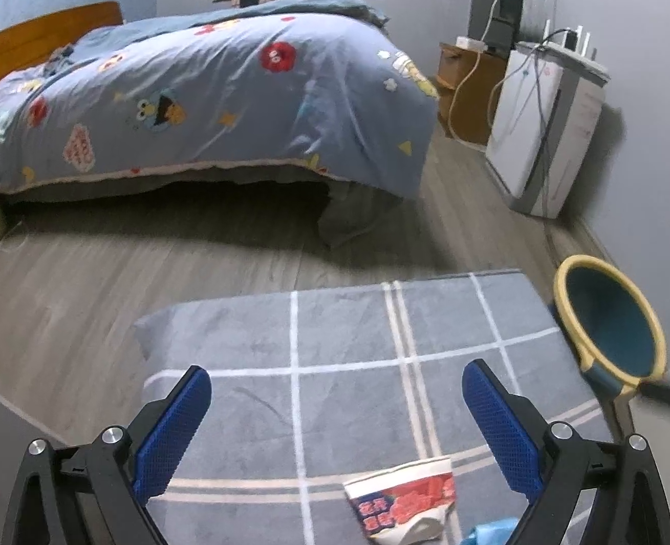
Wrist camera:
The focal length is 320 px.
1. Which has the lower depth value, the spot at pixel x=397, y=491 or the spot at pixel x=156, y=370?
the spot at pixel x=397, y=491
2. What's the distance to the spot at pixel x=133, y=167 from the camera position? Roughly is fine. Write numbers in words.
seventy centimetres
3. what is distance of the spot at pixel x=361, y=225 to the camera
Roughly is fine. Write numbers in words.
eighty-two centimetres
4. i need the depth for the spot at pixel x=391, y=519
Roughly is fine. Write numbers in words.
twenty centimetres
5. Quick one: depth of the spot at pixel x=506, y=382? Roughly is fine. Write numbers in words.
thirty-one centimetres
6. What's the distance from my viewpoint to the spot at pixel x=290, y=358? Roughly is fine. Write numbers in words.
thirty-three centimetres
7. how far away is the spot at pixel x=133, y=167 from the spot at pixel x=391, y=519
Roughly is fine. Write numbers in words.
ninety-two centimetres
